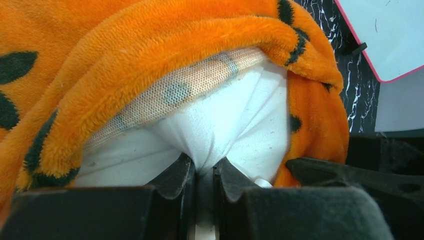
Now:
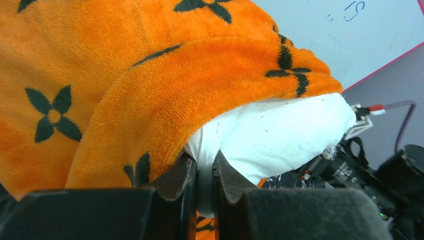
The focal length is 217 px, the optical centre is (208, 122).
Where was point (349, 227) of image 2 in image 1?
on the gripper
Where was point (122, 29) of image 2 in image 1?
out of view
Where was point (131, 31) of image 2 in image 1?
out of view
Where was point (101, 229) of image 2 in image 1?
on the gripper
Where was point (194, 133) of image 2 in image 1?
moved
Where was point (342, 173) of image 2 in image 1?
out of view
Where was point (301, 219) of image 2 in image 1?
on the gripper
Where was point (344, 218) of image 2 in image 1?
on the gripper
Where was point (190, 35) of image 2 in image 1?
out of view
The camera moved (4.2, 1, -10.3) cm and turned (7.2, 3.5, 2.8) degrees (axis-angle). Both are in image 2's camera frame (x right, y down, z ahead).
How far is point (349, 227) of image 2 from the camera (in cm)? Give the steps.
In image 1: it moves with the camera, so can't triangulate
Depth by eye ≈ 3.0 cm
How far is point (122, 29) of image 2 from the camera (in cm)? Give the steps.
In image 1: out of view, so can't triangulate
Depth by eye ≈ 15.0 cm
